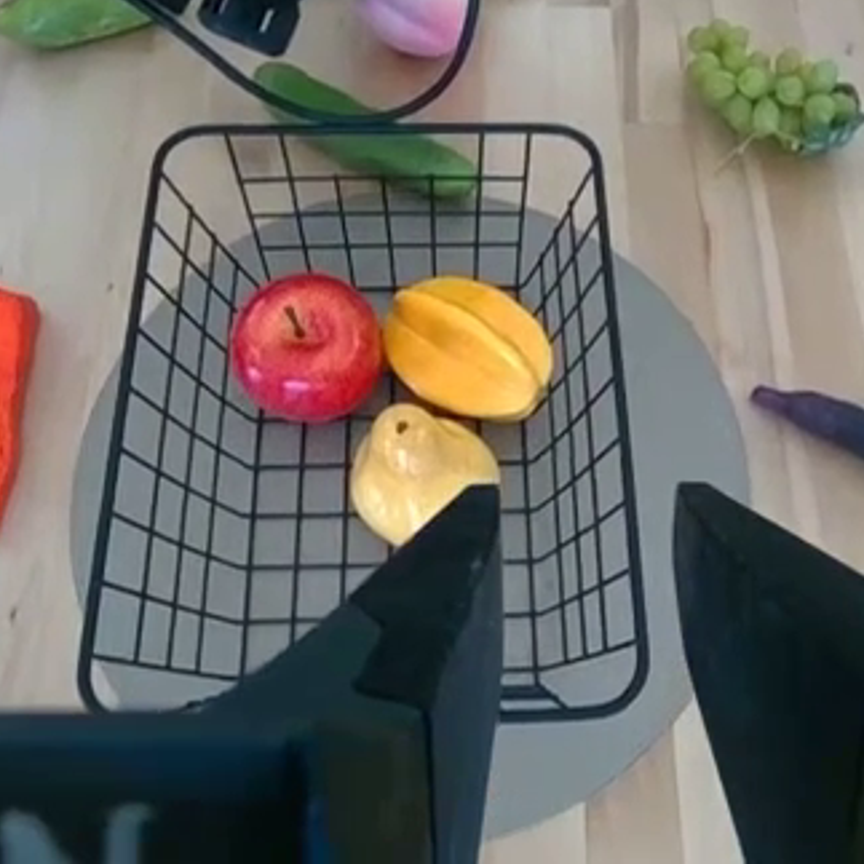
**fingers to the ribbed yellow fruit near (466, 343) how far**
14.0 in

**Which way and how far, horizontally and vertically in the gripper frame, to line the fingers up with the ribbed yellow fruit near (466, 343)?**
1.1 in to the left / 3.6 in down

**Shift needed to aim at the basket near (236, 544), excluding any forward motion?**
6.1 in to the left / 7.8 in down

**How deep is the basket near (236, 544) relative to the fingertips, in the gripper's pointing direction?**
12.5 in

